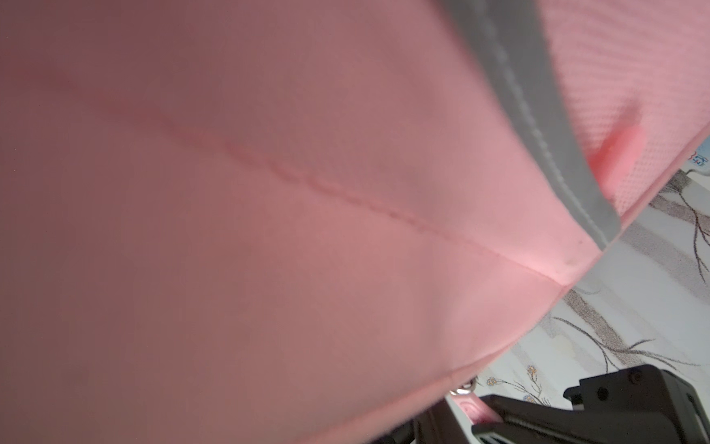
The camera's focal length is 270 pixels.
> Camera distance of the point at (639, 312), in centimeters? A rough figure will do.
50 centimeters
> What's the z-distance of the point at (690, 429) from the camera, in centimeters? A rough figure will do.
11 centimeters
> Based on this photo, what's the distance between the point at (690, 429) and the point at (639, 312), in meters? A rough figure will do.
0.59 meters
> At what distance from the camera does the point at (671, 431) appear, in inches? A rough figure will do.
4 inches
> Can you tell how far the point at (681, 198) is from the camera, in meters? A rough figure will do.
0.49 meters
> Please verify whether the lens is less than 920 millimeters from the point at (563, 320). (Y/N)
Y
